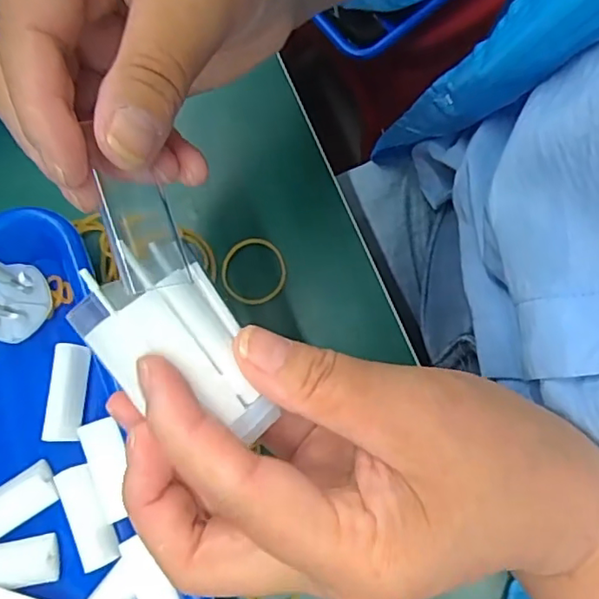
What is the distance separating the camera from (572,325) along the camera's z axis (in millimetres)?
212

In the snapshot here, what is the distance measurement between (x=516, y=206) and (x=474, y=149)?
81 mm

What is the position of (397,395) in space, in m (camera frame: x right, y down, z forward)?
(0.027, 0.027, 0.161)

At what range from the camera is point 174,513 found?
17.1cm

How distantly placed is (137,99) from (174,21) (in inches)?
0.98

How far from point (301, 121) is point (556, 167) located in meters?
0.134

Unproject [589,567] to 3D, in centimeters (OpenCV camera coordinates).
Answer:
(8.8, 8.1, 17.6)

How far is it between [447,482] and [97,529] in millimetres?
178

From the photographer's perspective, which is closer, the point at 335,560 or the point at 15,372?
the point at 335,560

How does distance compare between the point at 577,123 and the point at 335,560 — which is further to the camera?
the point at 577,123

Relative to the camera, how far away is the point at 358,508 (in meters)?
0.151

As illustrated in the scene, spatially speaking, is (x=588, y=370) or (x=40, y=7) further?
(x=588, y=370)

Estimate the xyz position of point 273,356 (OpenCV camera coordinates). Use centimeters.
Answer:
(-0.8, 1.7, 17.1)

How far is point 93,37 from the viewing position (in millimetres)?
188

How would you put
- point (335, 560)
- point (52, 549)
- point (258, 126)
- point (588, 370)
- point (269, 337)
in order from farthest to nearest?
point (258, 126), point (52, 549), point (588, 370), point (269, 337), point (335, 560)

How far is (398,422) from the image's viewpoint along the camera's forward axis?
0.516 feet

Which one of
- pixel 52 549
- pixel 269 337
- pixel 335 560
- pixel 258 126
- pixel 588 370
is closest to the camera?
pixel 335 560

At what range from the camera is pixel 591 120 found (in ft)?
0.671

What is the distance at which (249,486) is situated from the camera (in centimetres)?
14.7

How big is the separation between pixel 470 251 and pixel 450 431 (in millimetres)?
177

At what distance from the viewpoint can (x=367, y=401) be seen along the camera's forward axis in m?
0.161

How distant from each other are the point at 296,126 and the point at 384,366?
7.02 inches

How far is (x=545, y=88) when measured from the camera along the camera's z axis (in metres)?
0.246
